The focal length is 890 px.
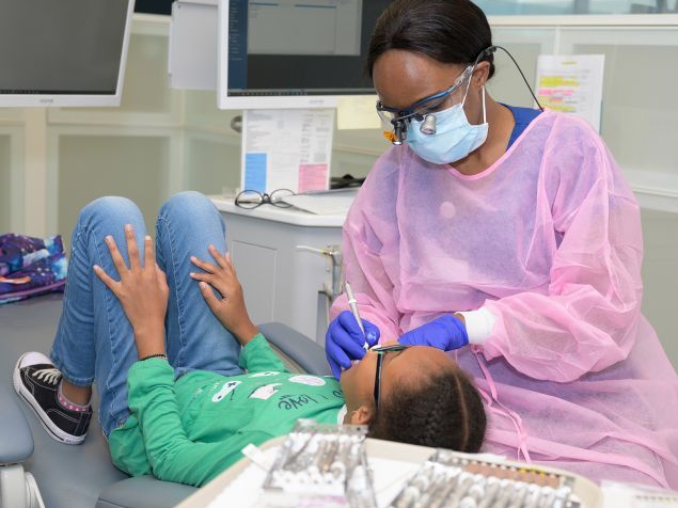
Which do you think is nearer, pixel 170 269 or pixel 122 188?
pixel 170 269

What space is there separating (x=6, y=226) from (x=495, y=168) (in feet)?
7.34

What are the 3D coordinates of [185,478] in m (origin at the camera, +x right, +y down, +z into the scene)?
(-0.22, 0.32, 1.28)

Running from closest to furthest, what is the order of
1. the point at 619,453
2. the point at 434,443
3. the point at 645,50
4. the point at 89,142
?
1. the point at 434,443
2. the point at 619,453
3. the point at 645,50
4. the point at 89,142

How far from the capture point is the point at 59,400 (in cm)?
168

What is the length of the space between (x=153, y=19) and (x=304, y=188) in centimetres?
133

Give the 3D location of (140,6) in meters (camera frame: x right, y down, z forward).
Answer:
(-0.78, -0.98, 3.50)

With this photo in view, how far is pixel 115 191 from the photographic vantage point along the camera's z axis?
3.52 metres

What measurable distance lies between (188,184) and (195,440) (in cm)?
237

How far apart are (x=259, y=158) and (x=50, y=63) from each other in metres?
0.63

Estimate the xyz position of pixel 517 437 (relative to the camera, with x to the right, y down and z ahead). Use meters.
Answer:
(0.27, 0.28, 1.35)

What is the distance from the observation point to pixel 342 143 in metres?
2.87

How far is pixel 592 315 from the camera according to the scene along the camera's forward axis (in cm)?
135

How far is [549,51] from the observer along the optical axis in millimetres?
2193

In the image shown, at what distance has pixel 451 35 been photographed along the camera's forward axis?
1.37 meters

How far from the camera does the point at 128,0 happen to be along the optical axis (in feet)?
8.15

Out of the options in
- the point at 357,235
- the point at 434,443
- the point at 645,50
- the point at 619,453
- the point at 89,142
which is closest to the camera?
the point at 434,443

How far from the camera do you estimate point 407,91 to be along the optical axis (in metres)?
1.39

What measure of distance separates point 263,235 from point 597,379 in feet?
3.23

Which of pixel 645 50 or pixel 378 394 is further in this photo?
pixel 645 50

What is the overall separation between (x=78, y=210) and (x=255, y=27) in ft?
4.96

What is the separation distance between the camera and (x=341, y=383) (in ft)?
4.51
